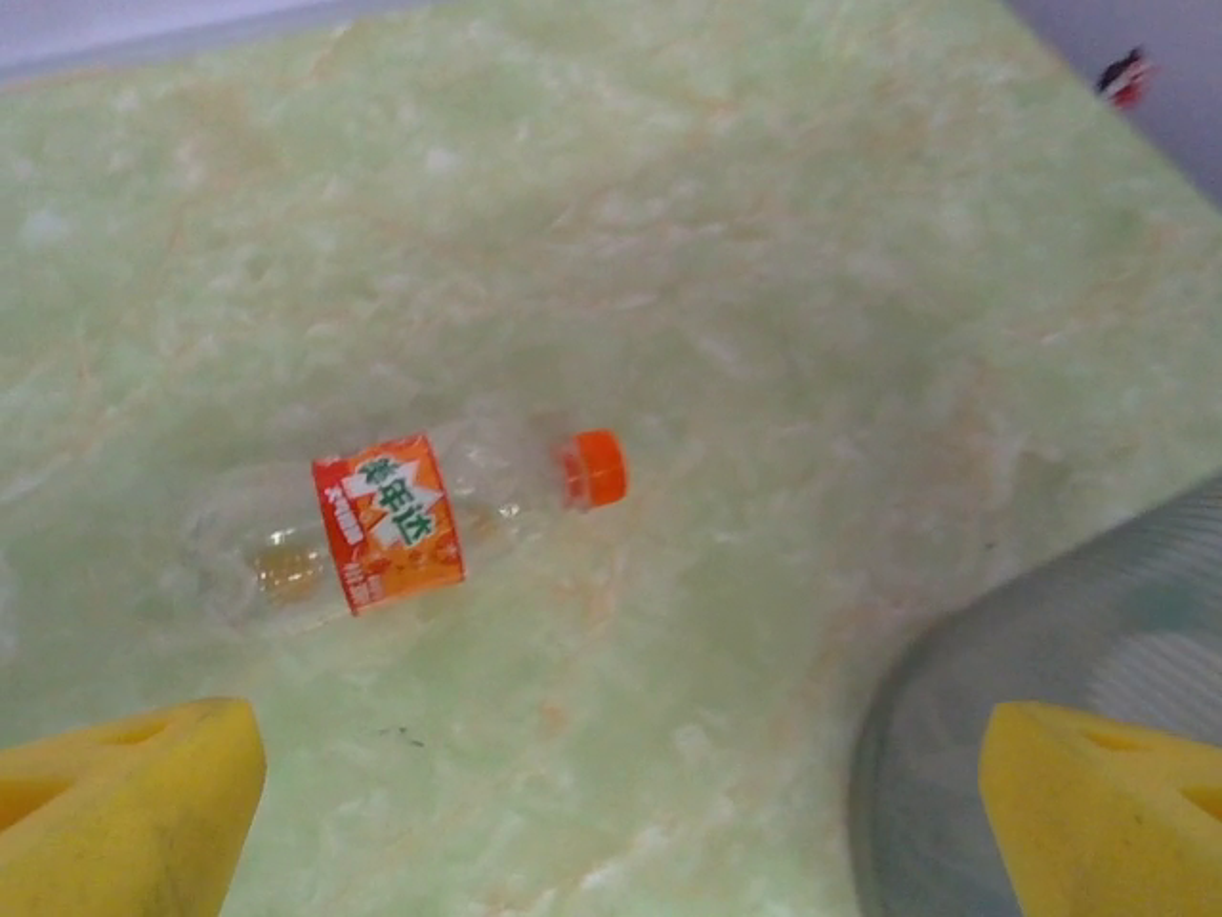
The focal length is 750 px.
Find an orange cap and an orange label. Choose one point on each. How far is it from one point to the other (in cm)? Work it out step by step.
Orange cap: at (604, 469), depth ~ 28.9 cm
Orange label: at (384, 501), depth ~ 25.2 cm
Gap across the image ~ 7.4 cm
Depth gap = 28.9 - 25.2 = 3.7 cm
Distance = sqrt(gap across the image**2 + depth gap**2) = sqrt(7.4**2 + 3.7**2) = 8.3 cm
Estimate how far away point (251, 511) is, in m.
0.255
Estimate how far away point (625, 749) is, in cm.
28.8
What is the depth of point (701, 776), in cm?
28.9
